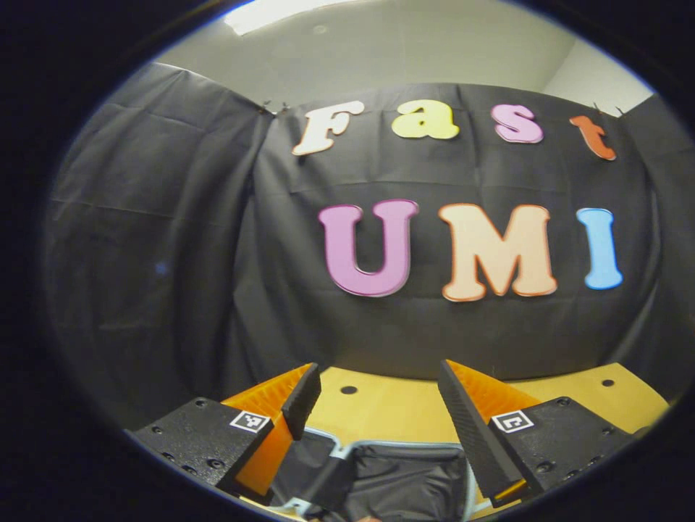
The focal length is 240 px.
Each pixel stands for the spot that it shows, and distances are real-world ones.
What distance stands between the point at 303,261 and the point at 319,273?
3.03 inches

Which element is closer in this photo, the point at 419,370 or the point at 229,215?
the point at 419,370

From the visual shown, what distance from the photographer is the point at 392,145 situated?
0.677 metres

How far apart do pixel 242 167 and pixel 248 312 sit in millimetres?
674

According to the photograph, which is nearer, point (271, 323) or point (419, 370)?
point (419, 370)

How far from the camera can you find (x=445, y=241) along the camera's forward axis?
1.914 feet

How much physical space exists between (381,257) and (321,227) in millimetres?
234

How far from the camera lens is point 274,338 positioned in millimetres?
814

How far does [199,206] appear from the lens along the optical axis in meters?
0.706

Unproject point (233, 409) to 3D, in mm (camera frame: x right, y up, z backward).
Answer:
(-51, -68, -69)

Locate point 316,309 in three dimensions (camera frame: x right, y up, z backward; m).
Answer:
(-0.104, -0.181, -0.744)

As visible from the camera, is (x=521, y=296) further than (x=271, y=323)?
No

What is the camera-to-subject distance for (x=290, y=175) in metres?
0.828

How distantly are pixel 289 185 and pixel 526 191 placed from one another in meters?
0.807

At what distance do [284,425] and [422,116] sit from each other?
926 millimetres

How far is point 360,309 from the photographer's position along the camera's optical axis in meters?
0.676

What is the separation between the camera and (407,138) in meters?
0.659

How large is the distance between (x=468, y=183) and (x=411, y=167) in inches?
7.18

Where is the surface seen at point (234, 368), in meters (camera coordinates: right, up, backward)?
(-0.473, -0.478, -0.763)

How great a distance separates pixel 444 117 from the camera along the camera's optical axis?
0.614 m

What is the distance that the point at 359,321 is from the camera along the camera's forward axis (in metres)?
0.680
